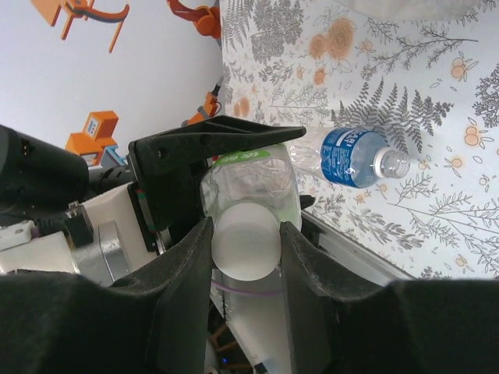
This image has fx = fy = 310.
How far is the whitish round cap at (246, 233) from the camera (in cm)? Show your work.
Actual span ≈ 3.6 cm
Edges: (246, 202), (246, 280)
Apparent span = 280 − 202 = 78 px
Distance = focal length × actual span / apparent span = 310 × 3.6 / 78 = 14.3 cm
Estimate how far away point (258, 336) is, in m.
0.81
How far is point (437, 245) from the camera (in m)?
0.31
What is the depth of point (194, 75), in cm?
73.1
